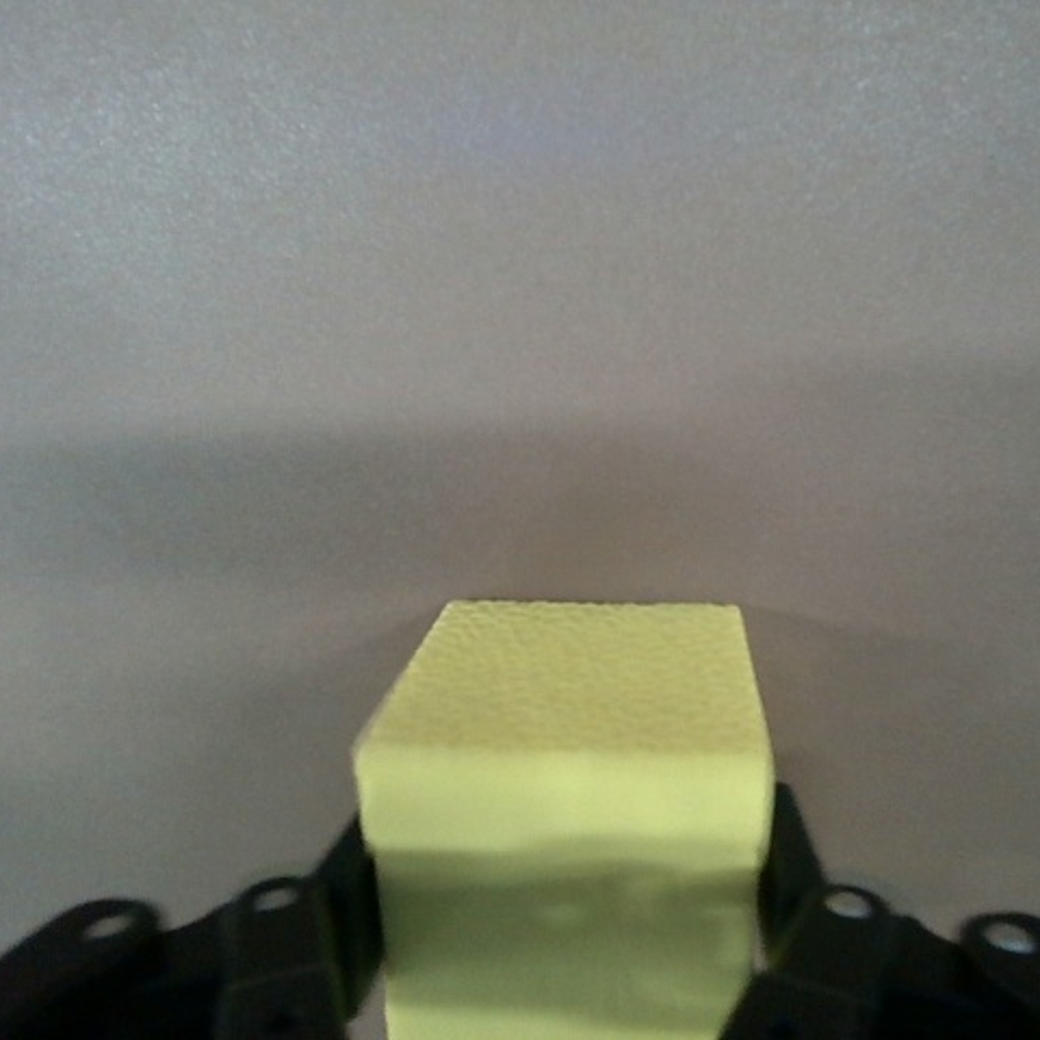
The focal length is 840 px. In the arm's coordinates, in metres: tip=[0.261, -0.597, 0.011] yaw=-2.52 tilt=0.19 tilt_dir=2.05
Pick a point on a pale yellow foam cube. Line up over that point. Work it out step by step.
Pale yellow foam cube: pixel (568, 835)
Going straight down, the gripper lands at: (584, 846)
Gap right in the image ~ 0.002 m
Gap up in the image ~ 0.027 m
Image right, in the arm's axes = (cos(yaw), sin(yaw)) = (cos(-2.52), sin(-2.52)) = (-0.813, -0.582)
Image up, in the arm's axes = (-sin(yaw), cos(yaw)) = (0.582, -0.813)
Move = gap right * image right + gap up * image up = 0.002 * (-0.813, -0.582) + 0.027 * (0.582, -0.813) = (0.014, -0.023) m
Target = tip + move = (0.261, -0.597) + (0.014, -0.023) = (0.275, -0.620) m
Length of the move = sqrt(0.014**2 + (-0.023)**2) = 0.027 m
Lined up before moving (within 0.02 m)? 0.027 >= 0.02, so no
